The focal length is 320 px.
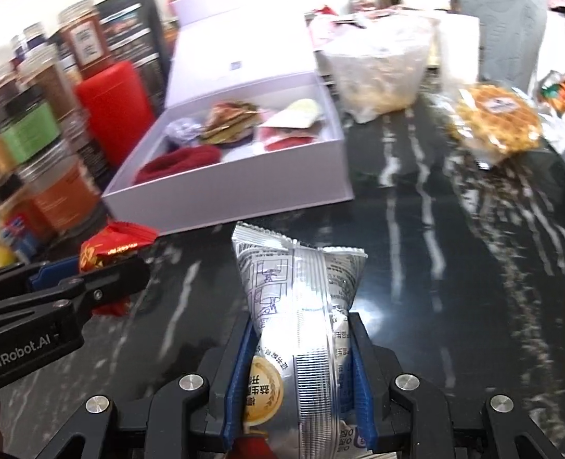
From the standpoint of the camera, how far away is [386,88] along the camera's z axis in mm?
343

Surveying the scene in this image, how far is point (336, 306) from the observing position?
106 mm

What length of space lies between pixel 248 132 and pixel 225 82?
103mm

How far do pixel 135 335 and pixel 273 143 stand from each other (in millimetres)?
228

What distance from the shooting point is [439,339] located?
0.16 m

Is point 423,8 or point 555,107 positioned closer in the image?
point 423,8

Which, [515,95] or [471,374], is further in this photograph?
[515,95]

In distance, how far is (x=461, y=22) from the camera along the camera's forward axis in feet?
0.92

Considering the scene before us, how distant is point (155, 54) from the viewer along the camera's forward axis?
17.92 inches

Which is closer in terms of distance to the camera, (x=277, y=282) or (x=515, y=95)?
(x=277, y=282)

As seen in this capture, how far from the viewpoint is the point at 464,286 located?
182 mm

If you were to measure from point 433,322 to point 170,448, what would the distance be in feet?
0.54

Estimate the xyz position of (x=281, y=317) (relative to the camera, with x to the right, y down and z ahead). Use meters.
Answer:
(0.000, 0.029, 0.101)

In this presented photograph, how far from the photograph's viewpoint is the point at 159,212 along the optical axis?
0.920 ft

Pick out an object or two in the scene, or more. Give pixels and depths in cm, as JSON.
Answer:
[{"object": "silver foil snack bag", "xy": [301, 349], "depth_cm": 9.1}, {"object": "box", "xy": [254, 198], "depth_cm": 27.2}, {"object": "red packet", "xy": [114, 245], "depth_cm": 16.0}, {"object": "bagged waffle", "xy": [496, 123], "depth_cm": 23.7}]

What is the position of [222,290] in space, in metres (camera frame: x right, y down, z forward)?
(-0.044, 0.045, 0.230)

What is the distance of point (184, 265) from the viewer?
0.853 feet

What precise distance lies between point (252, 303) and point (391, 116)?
13.73 inches
